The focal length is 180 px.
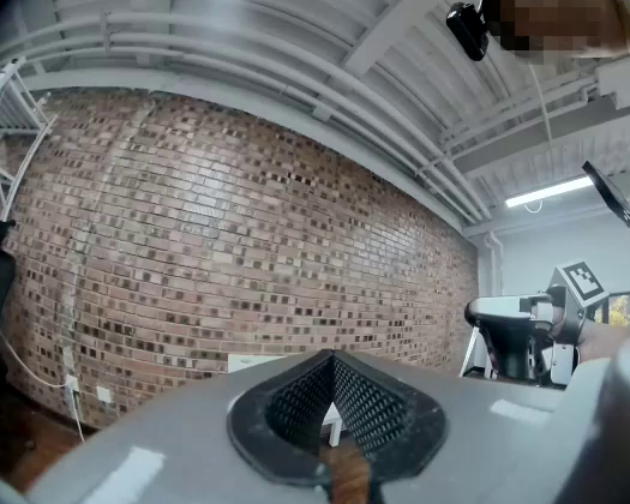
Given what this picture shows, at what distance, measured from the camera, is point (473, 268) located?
255.7 cm

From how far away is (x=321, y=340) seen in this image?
1132mm

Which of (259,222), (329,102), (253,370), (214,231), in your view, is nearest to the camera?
(253,370)

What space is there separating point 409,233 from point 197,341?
1.99m

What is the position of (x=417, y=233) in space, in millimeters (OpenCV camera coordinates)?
(1111, -219, 1811)

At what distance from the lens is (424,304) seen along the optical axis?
168.9 centimetres

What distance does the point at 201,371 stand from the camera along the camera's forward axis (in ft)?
2.59

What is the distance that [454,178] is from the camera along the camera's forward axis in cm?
178.9

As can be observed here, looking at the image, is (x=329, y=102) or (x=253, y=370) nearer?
(x=253, y=370)

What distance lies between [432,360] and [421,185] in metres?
2.20

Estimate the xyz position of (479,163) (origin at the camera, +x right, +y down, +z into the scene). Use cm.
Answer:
(179.6, -103.1, 147.2)

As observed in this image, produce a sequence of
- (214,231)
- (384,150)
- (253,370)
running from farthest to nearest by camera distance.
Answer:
(384,150), (214,231), (253,370)

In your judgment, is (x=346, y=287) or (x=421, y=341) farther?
(x=421, y=341)

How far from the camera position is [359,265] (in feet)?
4.52

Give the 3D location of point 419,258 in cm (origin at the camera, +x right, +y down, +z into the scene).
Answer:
(111.5, 5.8, 176.0)

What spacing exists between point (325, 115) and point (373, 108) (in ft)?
1.36

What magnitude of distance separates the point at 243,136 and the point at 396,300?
180.2 centimetres

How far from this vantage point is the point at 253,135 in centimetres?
116.7

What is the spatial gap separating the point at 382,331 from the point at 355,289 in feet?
1.53

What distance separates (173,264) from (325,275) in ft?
3.04

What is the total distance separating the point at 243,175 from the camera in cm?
109.1

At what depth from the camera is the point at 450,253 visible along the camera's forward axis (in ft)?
7.04
